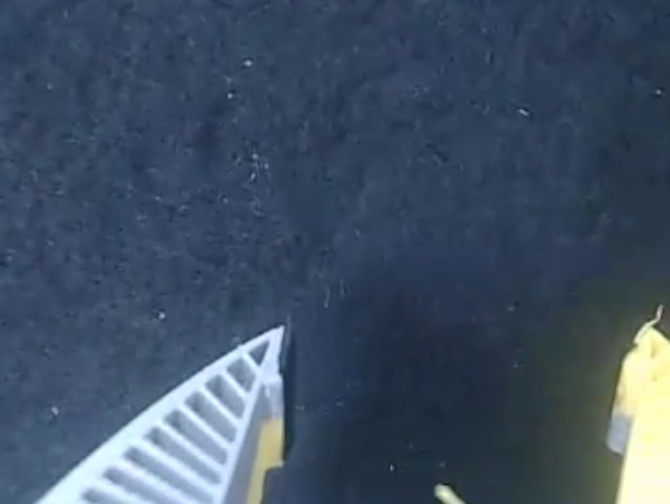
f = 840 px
quick q: point (367, 176) under 14 inches from the cam? Write 1 for yes and 0 for no. 1
Find the depth of point (524, 191). 6.2 inches
How much distance separates the camera from point (622, 130)? 6.2 inches
Checking: how far is point (570, 360) from my camera right now? 6.1 inches
Check whether the distance from the camera to point (108, 84) is below 3 inches. Write 1 for yes and 0 for no. 0
What's the z-distance of point (524, 221) from the camera? 6.1 inches
What's the camera's distance to point (180, 60)? 6.1 inches
how far between point (622, 130) and point (570, 360) 1.8 inches
